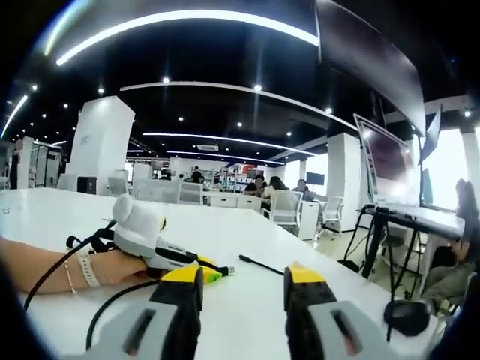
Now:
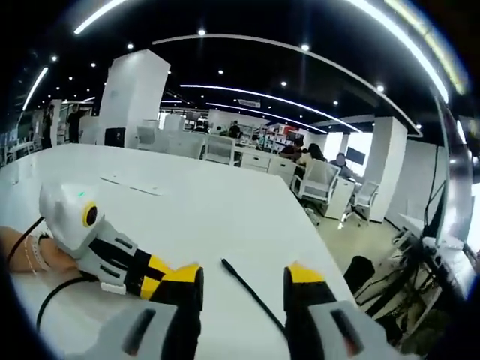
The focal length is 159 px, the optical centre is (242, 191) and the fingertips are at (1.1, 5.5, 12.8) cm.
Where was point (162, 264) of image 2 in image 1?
[207, 259]
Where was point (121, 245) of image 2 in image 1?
[174, 249]
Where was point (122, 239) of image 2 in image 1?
[173, 246]
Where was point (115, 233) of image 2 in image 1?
[166, 243]
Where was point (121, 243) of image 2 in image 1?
[174, 248]
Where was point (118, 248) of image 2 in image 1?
[173, 251]
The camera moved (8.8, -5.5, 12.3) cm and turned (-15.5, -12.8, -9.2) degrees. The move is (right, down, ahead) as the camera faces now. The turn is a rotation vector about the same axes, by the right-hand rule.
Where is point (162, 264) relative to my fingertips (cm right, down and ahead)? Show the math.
In image 1: (207, 259)
Lens distortion: too large to triangulate
Depth by eye ≈ 16.9 cm
Right of the camera ≈ -10.2 cm
Down from the camera ≈ 9.3 cm
Offset = (right, down, depth) − fingertips = (-10.2, 9.3, 16.9) − (1.1, 5.5, 12.8) = (-11.3, 3.8, 4.1) cm
Would closing now pinch that exact spot? no
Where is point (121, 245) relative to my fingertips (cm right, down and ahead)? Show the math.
In image 1: (174, 249)
Lens distortion: too large to triangulate
Depth by eye ≈ 14.8 cm
Right of the camera ≈ -15.3 cm
Down from the camera ≈ 6.8 cm
Offset = (right, down, depth) − fingertips = (-15.3, 6.8, 14.8) − (1.1, 5.5, 12.8) = (-16.4, 1.3, 2.0) cm
Would closing now pinch that exact spot? no
